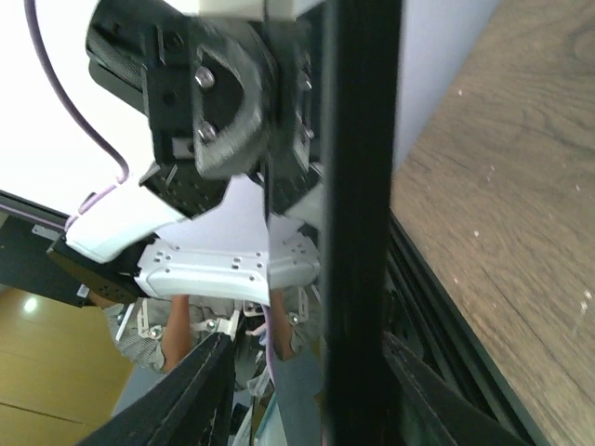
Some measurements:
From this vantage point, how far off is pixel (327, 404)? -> Pixel (327, 404) sits about 7.3 centimeters away.
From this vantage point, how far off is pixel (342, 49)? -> Pixel (342, 49) sits about 6.2 centimeters away.
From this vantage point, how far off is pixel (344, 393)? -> Pixel (344, 393) sits about 7.2 centimeters away.
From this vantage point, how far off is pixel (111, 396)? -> Pixel (111, 396) sits about 320.0 centimeters away.
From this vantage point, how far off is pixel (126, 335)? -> Pixel (126, 335) sits about 106.6 centimeters away.
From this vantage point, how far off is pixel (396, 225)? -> Pixel (396, 225) sits about 56.8 centimeters away.
